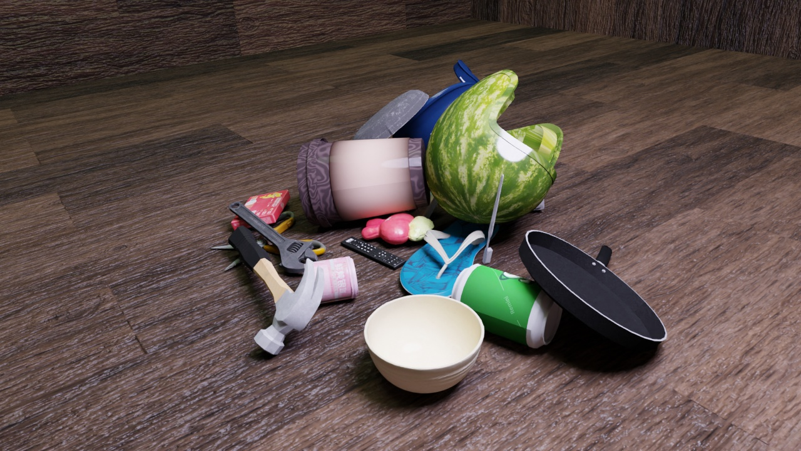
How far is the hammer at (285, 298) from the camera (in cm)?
91.3
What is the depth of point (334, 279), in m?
0.869
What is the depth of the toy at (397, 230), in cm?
106.8
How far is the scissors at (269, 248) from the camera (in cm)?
108.6
